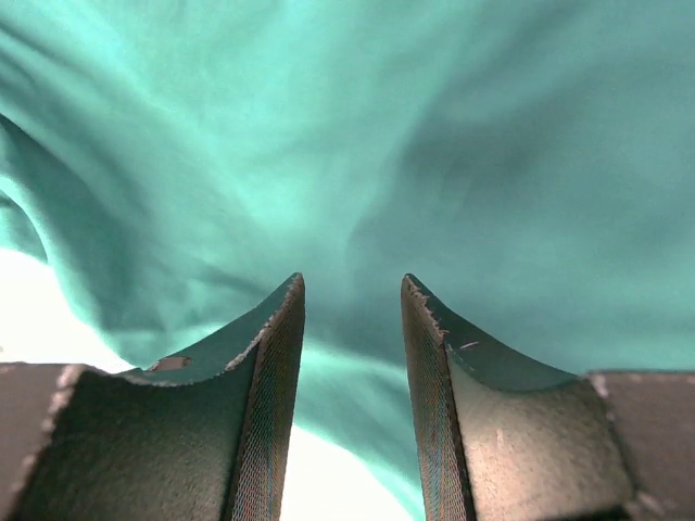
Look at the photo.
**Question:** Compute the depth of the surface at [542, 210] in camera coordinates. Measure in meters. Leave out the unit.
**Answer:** 0.160

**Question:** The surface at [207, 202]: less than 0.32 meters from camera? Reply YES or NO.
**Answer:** YES.

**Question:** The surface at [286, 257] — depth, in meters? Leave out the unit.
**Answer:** 0.212

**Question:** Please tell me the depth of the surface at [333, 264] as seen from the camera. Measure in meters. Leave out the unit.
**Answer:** 0.203

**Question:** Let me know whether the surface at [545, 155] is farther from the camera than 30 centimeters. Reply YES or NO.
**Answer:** NO.

